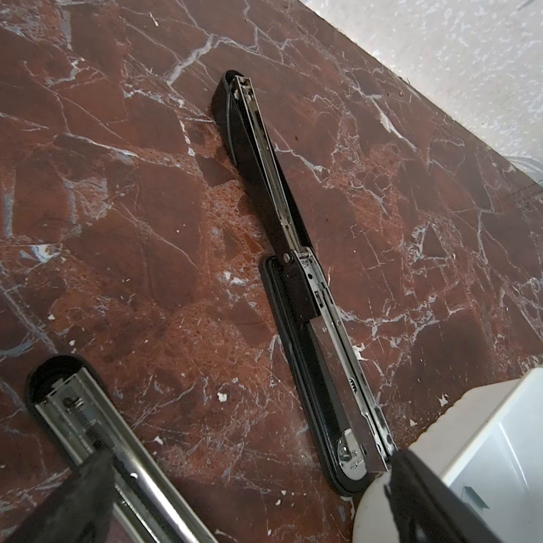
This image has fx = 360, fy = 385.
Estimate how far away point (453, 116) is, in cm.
56.2
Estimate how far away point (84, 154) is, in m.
0.220
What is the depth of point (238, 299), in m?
0.245
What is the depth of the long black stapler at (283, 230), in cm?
24.2
